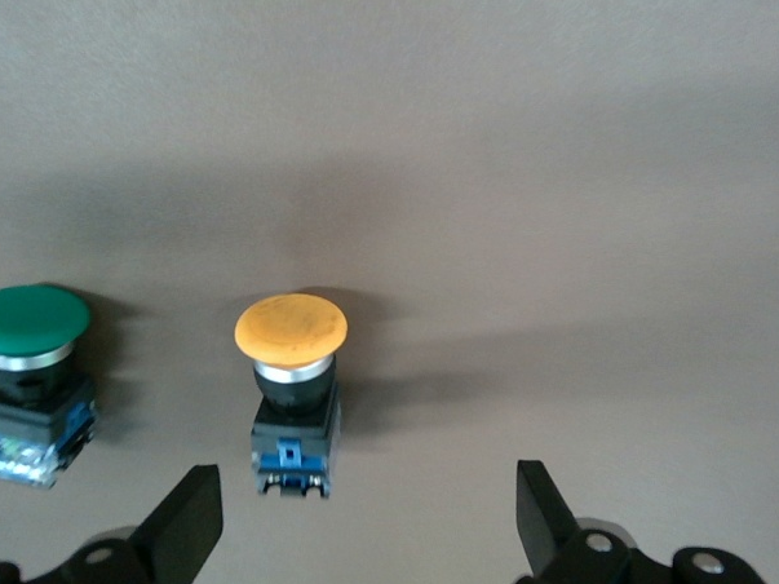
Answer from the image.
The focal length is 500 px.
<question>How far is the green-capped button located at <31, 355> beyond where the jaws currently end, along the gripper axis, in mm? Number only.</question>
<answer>18</answer>
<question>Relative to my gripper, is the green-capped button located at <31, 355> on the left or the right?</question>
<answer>left</answer>
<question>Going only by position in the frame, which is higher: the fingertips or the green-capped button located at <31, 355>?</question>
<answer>the green-capped button located at <31, 355></answer>
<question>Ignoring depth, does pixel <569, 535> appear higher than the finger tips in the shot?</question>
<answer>no</answer>
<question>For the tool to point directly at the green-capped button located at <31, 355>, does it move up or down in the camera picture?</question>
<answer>up</answer>
